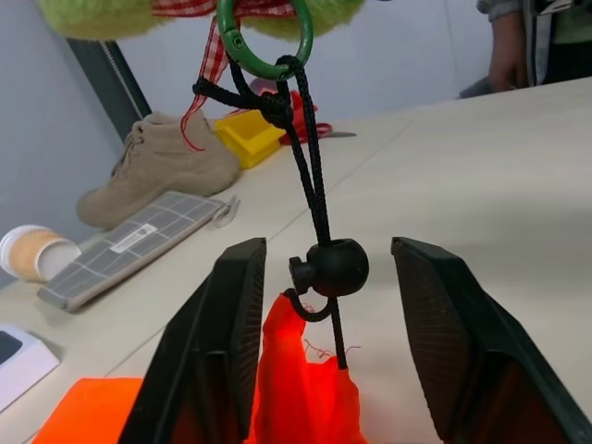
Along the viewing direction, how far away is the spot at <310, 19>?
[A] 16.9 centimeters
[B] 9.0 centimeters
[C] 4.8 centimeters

[B]

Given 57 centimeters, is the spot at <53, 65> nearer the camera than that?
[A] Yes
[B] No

[B]

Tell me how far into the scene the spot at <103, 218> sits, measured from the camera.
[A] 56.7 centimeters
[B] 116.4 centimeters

[A]

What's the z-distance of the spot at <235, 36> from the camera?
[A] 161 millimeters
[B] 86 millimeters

[B]

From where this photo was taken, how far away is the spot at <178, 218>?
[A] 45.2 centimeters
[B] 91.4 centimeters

[A]

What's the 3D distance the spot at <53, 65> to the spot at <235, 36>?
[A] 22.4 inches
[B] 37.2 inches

[B]

